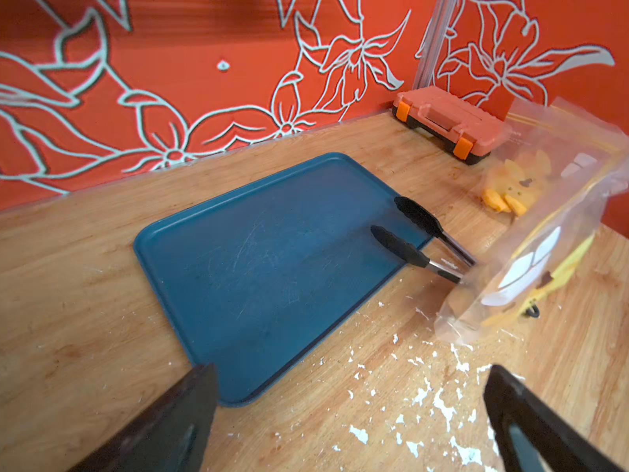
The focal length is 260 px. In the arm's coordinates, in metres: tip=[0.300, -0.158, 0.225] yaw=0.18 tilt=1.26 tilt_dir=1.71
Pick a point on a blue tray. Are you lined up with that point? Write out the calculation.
Blue tray: pixel (262, 266)
Where the gripper would land if lowered straight down: (320, 459)
Error right in the image ≈ -0.095 m
Error up in the image ≈ 0.188 m
Image right, in the arm's axes = (cos(yaw), sin(yaw)) = (cos(0.18), sin(0.18)) = (0.984, 0.179)
Image up, in the arm's axes = (-sin(yaw), cos(yaw)) = (-0.179, 0.984)
Move = error right · image right + error up · image up = -0.095 · (0.984, 0.179) + 0.188 · (-0.179, 0.984) = (-0.127, 0.168) m
New position = tip + move = (0.300, -0.158) + (-0.127, 0.168) = (0.173, 0.010) m
Length of the move = √((-0.127)² + 0.168²) = 0.211 m
Lined up (within 0.02 m)? 0.211 ≥ 0.02, so no
